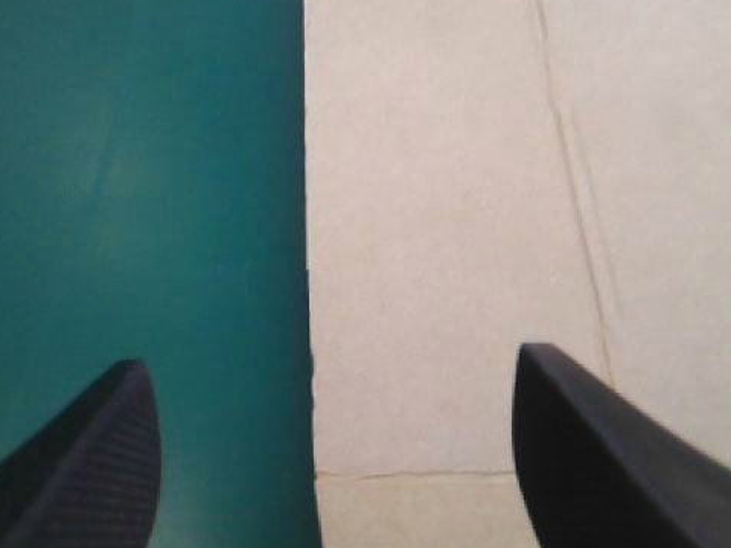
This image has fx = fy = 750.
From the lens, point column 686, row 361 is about 254 mm away.
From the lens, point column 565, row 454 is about 100 mm away.
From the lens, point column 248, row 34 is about 319 mm away.
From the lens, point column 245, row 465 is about 253 mm away.
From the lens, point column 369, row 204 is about 283 mm away.
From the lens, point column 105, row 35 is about 325 mm away.
